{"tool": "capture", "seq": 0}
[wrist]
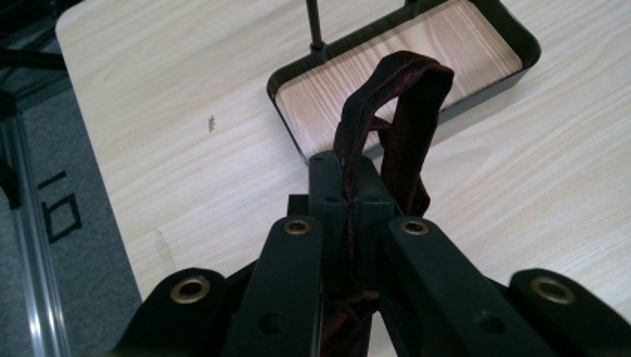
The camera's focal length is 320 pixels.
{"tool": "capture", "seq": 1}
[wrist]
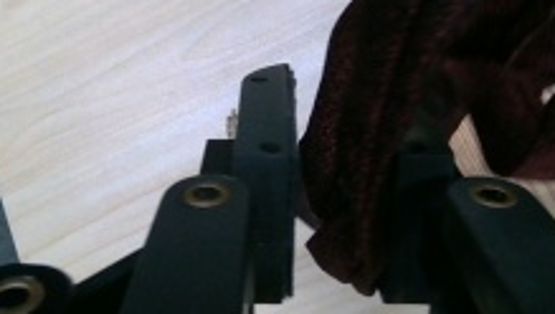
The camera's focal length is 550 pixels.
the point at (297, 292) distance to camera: 224 millimeters.
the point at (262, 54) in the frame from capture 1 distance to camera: 239 millimeters.
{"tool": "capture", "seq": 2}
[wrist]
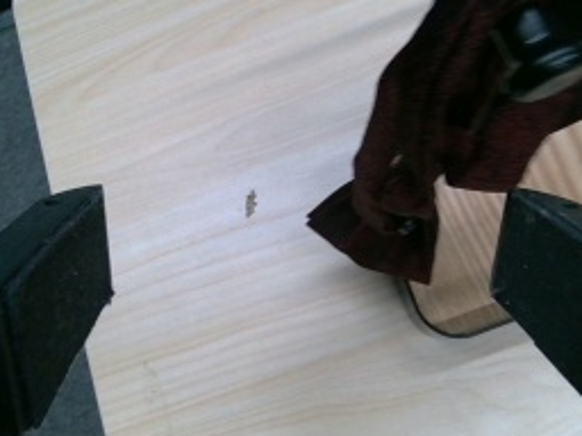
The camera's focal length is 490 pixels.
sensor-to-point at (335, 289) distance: 257 millimeters.
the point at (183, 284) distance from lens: 265 millimeters.
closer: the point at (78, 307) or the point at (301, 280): The point at (78, 307).
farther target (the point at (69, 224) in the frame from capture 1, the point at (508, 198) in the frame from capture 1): The point at (69, 224) in the frame from capture 1.
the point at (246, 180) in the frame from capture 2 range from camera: 277 millimeters.
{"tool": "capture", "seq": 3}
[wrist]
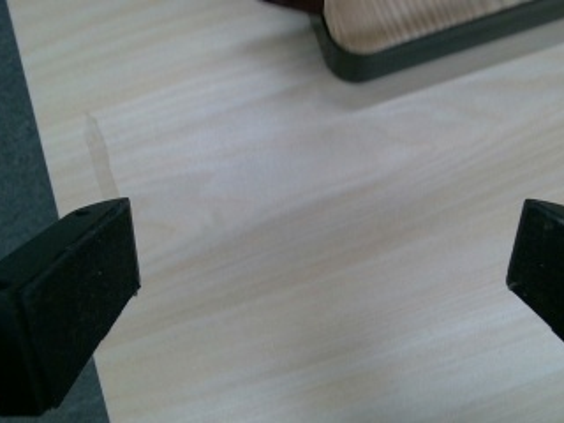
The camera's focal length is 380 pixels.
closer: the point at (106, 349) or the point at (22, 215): The point at (106, 349).
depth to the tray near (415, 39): 179 millimeters.
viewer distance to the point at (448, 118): 202 millimeters.
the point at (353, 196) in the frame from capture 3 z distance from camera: 199 millimeters.
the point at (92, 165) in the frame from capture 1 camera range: 245 millimeters.
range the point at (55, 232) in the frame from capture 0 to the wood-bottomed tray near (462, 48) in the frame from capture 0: 1144 millimeters.
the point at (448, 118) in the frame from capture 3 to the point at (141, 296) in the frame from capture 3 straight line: 187 millimeters.
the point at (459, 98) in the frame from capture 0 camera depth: 257 millimeters.
